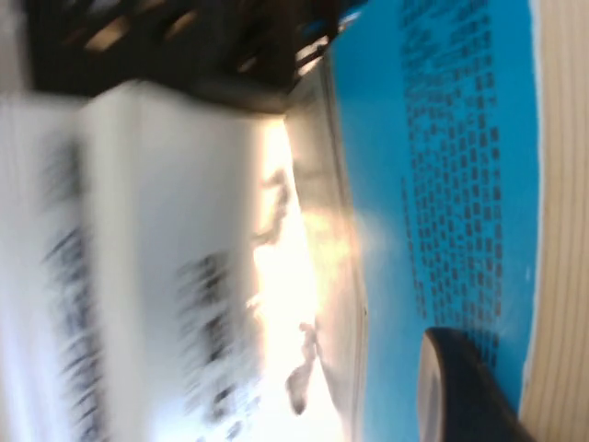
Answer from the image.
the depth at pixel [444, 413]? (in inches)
3.1 in
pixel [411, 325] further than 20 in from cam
no
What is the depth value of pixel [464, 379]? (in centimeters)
8.8 cm
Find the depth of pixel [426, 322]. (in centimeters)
17.4 cm
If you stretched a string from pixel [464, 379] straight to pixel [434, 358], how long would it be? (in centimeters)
0.9 cm
